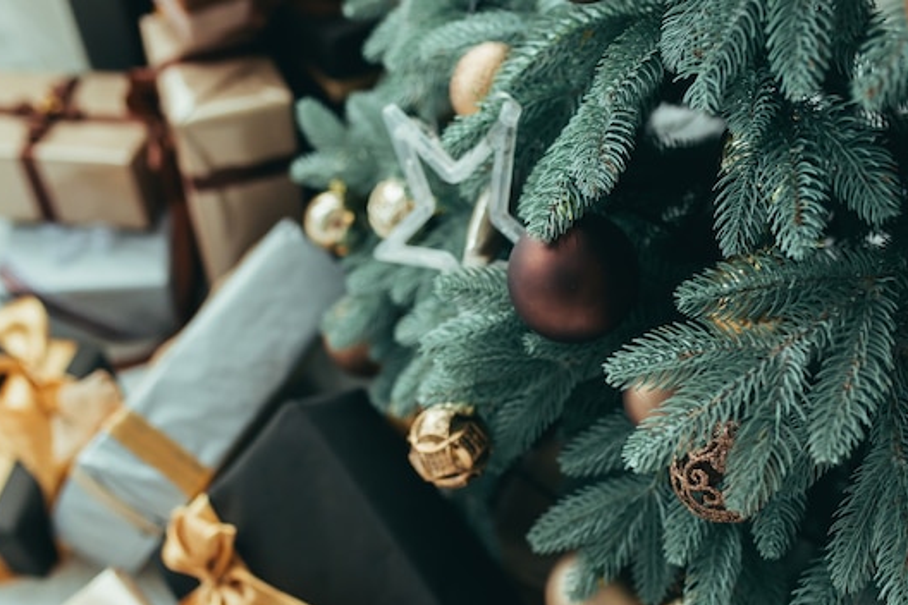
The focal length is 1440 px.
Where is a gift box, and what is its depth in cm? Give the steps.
Location: (196, 401)
Edges: (79, 552), (317, 250)
Size in pixels = √((317 − 79)² + (552 − 250)²) = 385 px
Physical size ≈ 31.8 cm
Distance = focal length × physical size ÷ size in pixels = 1440 × 31.8 ÷ 385 = 118.9 cm
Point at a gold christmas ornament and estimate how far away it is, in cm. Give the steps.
Location: (705, 478)
Edges: (702, 518), (717, 428)
Size in pixels = √((717 − 702)² + (518 − 428)²) = 91 px
Physical size ≈ 5.2 cm
Distance = focal length × physical size ÷ size in pixels = 1440 × 5.2 ÷ 91 = 82.3 cm
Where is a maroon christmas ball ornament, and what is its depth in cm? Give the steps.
Location: (573, 281)
Edges: (513, 305), (633, 256)
Size in pixels = √((633 − 513)² + (305 − 256)²) = 130 px
Physical size ≈ 7.6 cm
Distance = focal length × physical size ÷ size in pixels = 1440 × 7.6 ÷ 130 = 84.2 cm
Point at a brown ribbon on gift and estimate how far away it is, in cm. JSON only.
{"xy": [14, 428], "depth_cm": 117.3}
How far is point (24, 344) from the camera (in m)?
1.24
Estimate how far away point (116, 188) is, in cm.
130.7
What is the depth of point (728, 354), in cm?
78.6
